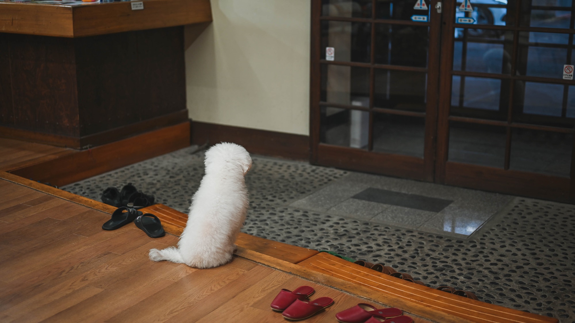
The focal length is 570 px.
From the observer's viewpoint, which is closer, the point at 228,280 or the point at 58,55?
the point at 228,280

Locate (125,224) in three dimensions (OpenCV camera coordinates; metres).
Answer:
(-0.83, 0.33, 2.92)

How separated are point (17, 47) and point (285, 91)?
7.10 ft

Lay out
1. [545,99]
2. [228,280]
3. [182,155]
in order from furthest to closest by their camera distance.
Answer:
[182,155]
[545,99]
[228,280]

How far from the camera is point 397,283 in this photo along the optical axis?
2.37 meters

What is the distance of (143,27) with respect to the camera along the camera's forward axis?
179 inches

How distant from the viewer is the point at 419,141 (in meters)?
4.50

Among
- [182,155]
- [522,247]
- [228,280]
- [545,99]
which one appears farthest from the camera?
[182,155]

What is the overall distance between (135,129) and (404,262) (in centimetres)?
278

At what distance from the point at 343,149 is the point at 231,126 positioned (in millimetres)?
1154

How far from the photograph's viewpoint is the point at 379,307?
2.13 metres

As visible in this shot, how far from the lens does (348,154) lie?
15.5 feet

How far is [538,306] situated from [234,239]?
4.83 feet

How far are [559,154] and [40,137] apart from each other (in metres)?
3.95

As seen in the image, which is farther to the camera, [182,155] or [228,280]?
[182,155]

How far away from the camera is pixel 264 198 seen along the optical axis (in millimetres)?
4145

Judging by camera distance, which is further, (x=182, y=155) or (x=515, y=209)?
(x=182, y=155)

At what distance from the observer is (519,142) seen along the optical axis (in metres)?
4.13

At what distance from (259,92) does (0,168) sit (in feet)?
7.14

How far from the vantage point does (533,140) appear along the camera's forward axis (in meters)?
4.13

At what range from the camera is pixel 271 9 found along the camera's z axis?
189 inches

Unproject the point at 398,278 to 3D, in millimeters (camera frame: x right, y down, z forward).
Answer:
(503, 527, 2566)

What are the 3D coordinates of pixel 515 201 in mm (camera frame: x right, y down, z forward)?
(1623, 284, 4039)
